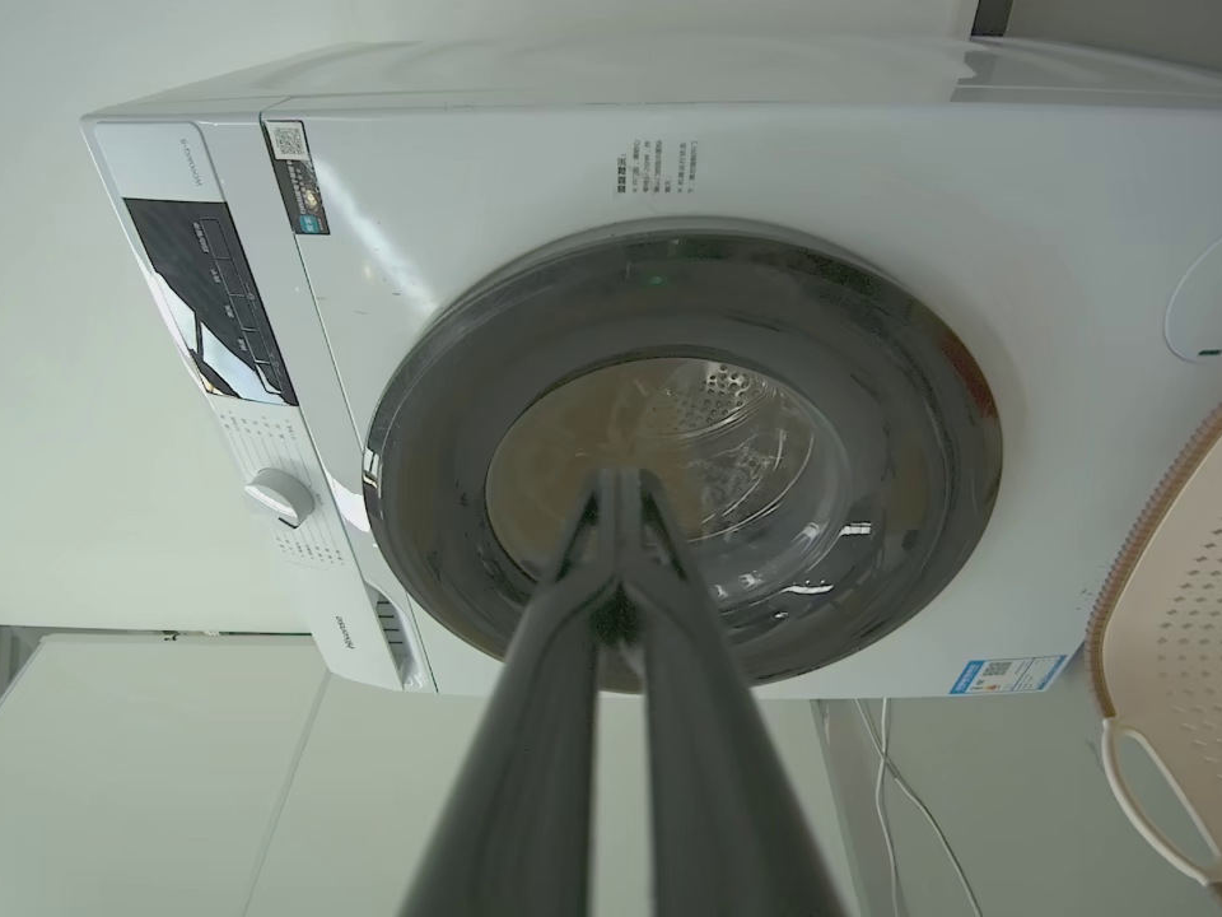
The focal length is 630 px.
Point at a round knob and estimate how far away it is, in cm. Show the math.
Position in the image: (279, 494)
Edges: (258, 473), (303, 518)
Size in pixels = √((303 - 258)² + (518 - 473)²) = 64 px
Actual size ≈ 5.2 cm
Distance from the camera = focal length · actual size / size in pixels = 630 · 5.2 / 64 = 51.2 cm
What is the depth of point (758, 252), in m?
0.357
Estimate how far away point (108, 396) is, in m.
1.282
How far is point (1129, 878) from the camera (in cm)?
62.3
